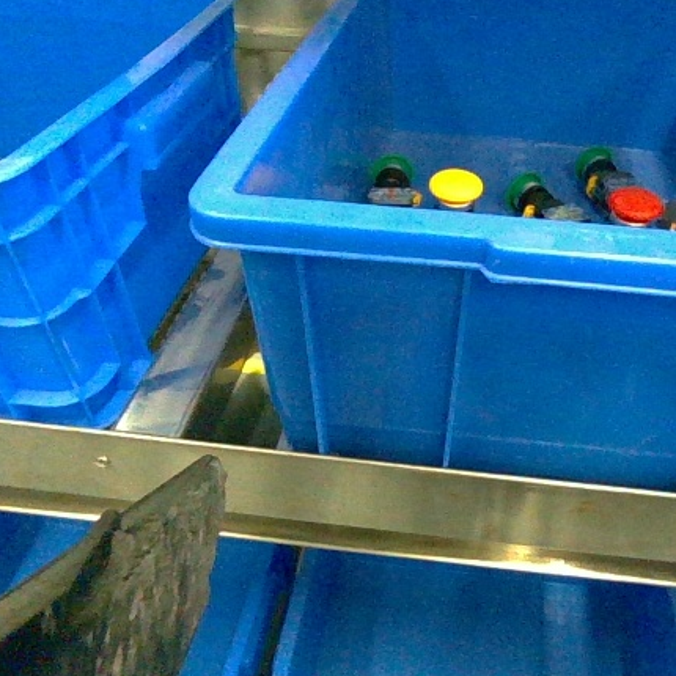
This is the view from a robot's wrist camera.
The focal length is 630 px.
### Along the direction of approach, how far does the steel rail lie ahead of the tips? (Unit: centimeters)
15.7

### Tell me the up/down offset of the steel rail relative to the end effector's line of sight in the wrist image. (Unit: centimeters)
15.7 down

